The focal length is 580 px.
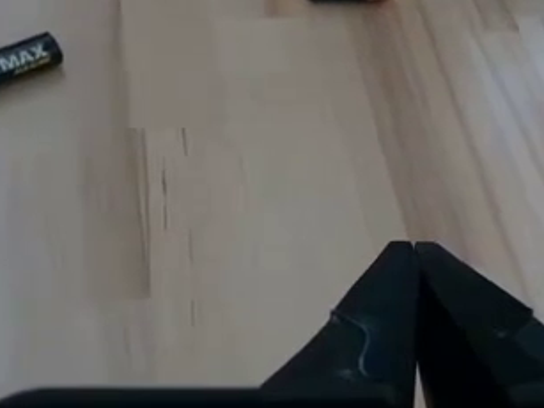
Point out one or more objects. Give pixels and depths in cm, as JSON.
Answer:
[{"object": "wooden table", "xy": [225, 235], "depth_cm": 23.9}]

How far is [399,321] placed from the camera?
0.071 meters

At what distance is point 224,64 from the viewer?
0.276m

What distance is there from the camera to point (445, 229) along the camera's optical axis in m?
0.259

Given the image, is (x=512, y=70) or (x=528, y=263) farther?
(x=512, y=70)

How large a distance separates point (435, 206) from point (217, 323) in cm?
11.4

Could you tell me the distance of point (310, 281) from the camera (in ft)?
0.775

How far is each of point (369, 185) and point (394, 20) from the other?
0.365ft

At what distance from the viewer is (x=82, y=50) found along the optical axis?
0.866 ft

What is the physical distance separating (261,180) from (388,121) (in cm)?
7.5

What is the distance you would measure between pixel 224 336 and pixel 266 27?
0.157 m

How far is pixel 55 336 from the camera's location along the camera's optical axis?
211 millimetres

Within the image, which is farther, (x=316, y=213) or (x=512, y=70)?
(x=512, y=70)

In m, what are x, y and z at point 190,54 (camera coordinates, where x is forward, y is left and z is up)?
(0.275, 0.037, 0.071)

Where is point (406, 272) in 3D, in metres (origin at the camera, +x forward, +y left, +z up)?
(0.088, -0.021, -0.011)

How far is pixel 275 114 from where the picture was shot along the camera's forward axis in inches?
10.61

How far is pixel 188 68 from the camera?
0.271m

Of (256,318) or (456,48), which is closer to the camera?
(256,318)
